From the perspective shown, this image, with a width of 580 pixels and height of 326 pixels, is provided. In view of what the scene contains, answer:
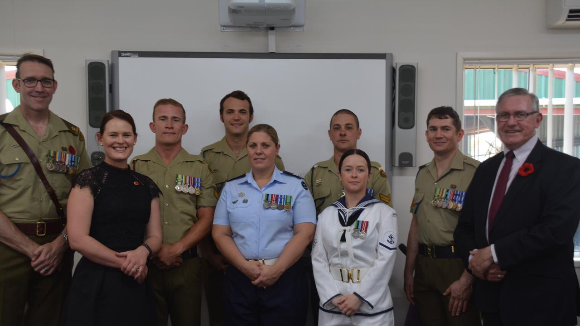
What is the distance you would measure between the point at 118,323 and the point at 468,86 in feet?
10.3

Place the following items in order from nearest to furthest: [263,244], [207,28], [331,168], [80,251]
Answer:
[80,251] < [263,244] < [331,168] < [207,28]

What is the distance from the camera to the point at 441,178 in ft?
8.19

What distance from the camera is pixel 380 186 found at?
2715 mm

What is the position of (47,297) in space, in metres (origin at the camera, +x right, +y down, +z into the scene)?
(-1.33, 0.74, 2.27)

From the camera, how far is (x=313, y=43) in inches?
134

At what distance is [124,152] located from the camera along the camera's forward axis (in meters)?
1.94

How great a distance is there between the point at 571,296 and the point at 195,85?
2.74 m

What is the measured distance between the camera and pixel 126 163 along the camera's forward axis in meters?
2.03

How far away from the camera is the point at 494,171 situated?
2.13 meters

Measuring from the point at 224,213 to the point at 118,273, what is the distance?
0.65 m

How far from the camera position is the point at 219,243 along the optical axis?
2.25 meters

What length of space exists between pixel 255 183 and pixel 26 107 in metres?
1.34

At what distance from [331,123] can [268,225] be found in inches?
39.0

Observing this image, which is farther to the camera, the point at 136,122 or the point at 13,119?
the point at 136,122

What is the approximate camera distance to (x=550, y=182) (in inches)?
73.8

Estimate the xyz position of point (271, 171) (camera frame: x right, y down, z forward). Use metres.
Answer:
(-0.10, 0.05, 2.37)

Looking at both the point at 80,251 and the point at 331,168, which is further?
the point at 331,168

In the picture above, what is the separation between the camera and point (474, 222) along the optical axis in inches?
83.3

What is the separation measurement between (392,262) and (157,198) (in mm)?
1225

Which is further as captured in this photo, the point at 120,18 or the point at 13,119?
the point at 120,18

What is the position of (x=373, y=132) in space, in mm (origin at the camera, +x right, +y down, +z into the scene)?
(672, -246, 3336)

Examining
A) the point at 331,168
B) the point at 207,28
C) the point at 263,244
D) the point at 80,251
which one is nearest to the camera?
the point at 80,251
